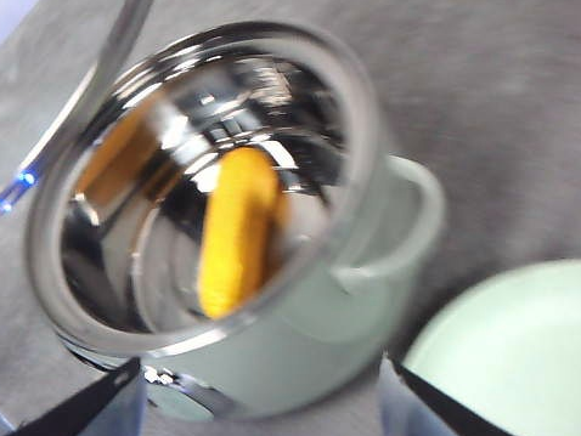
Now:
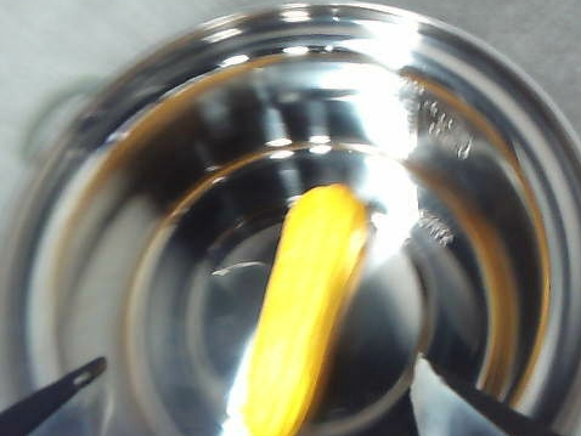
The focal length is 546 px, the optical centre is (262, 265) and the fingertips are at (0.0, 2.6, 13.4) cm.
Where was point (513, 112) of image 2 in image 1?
[298, 46]
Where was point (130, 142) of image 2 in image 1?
[111, 146]
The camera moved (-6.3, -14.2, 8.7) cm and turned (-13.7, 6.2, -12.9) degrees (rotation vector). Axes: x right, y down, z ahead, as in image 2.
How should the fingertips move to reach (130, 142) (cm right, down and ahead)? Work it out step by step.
Same point in image 1: (111, 146)
Lens distortion: small
With the camera's turn undone = (111, 146) rotated by (13.7, -6.2, 12.9) degrees = (78, -51)
Parallax in y = -51 − 142 = -193 px
Pixels from centre = -51 − 265 = -316 px
Depth = (focal length × move down − pixels from centre × move ahead) ÷ parallax = (546 × (-14.2) − (-316) × 8.7) ÷ (-193) = (-7753.2 − (-2749.2)) ÷ (-193) = -5004 ÷ (-193) = 25.9 cm
Right of the camera = (x − centre x) × depth ÷ focal length = (130 − 262) × 25.9 ÷ 546 = -6.3 cm
Down from the camera = (y − centre y) × depth ÷ focal length = (142 − 265) × 25.9 ÷ 546 = -5.8 cm
From the fingertips = (right, down, depth) − fingertips = (-6.3, -5.8, 25.9) − (0.0, 2.6, 13.4) = (-6.3, -8.4, 12.5) cm
Would the fingertips close on that exact spot? no
